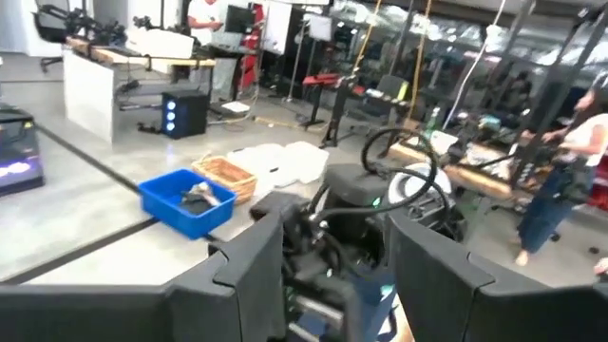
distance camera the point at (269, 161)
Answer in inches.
Somewhere near 120.5 in.
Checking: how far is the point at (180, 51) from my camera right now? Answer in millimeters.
3146 mm from the camera.
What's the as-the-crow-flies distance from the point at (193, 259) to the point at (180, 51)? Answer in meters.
Roughly 2.252 m.
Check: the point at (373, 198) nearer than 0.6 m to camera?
Yes
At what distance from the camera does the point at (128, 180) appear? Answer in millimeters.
Close to 2533 mm.
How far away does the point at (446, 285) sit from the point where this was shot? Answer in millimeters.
It's roughly 67 mm from the lens.
